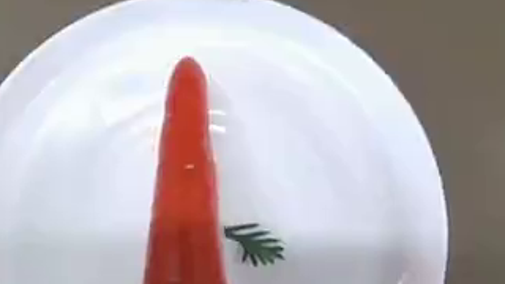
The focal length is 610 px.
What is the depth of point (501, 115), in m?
0.246
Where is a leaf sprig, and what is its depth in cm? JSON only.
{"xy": [262, 248], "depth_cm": 23.7}
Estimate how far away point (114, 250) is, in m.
0.231
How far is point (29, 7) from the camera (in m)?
0.232
